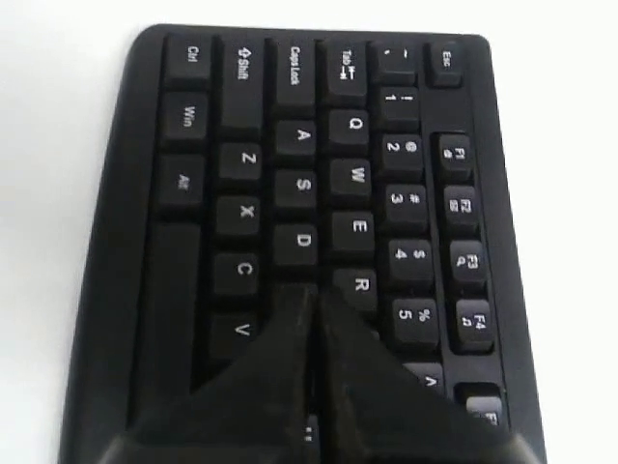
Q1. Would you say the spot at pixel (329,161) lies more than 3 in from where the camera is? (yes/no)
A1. yes

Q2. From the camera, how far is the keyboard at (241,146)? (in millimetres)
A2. 165

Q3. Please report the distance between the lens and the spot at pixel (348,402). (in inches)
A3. 2.6

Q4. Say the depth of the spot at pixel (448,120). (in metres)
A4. 0.176

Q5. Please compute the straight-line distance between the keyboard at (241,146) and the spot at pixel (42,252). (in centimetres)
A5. 7.8

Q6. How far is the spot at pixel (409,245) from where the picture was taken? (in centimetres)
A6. 15.8

